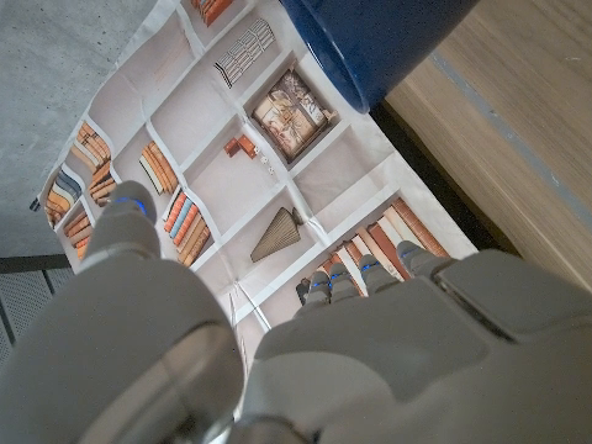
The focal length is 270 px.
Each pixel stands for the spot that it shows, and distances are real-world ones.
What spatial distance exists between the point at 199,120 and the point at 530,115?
58.7cm

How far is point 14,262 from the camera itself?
1273mm

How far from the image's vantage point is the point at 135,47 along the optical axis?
0.720 meters

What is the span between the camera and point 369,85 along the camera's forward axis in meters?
0.142

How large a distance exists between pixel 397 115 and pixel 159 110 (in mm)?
553

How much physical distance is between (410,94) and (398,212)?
0.556ft

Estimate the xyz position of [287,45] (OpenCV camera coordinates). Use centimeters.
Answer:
(-1.6, -31.8, 55.3)

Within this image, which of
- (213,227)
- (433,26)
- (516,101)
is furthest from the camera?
(213,227)

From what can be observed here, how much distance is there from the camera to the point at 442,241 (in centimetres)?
43.9

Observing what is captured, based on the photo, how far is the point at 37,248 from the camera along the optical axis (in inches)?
52.68

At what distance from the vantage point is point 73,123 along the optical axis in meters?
0.991

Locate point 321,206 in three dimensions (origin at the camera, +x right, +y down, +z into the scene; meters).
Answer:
(0.048, -0.026, 0.517)

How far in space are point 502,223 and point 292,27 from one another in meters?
0.489

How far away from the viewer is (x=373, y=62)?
0.442ft

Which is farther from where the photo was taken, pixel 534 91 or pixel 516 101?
pixel 516 101

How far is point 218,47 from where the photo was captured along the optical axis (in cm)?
62.2

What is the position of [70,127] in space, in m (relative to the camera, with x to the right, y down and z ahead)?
(-0.808, -0.309, 0.996)

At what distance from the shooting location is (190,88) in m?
0.645

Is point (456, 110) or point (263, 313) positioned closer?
point (456, 110)

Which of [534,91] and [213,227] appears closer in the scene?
[534,91]

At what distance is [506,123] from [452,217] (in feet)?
0.838

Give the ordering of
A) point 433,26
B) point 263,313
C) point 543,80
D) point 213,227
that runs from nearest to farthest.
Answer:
1. point 433,26
2. point 543,80
3. point 263,313
4. point 213,227

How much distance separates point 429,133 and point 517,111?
20.3 centimetres
